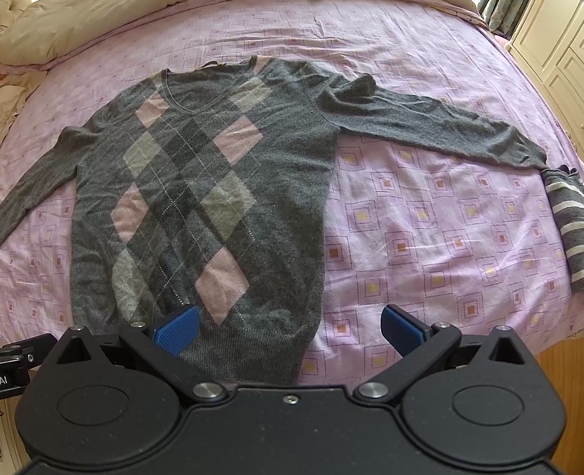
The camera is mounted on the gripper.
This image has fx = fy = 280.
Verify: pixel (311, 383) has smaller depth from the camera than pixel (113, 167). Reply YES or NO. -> YES.
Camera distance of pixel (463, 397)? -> It's roughly 1.9in from the lens.
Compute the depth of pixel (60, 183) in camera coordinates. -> Close to 14.2in.
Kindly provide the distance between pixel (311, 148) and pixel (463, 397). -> roughly 13.5in
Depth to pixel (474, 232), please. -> Approximately 12.4in.
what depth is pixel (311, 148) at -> The camera is 13.9in from pixel (311, 148).
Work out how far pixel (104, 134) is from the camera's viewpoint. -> It's about 15.3in away.
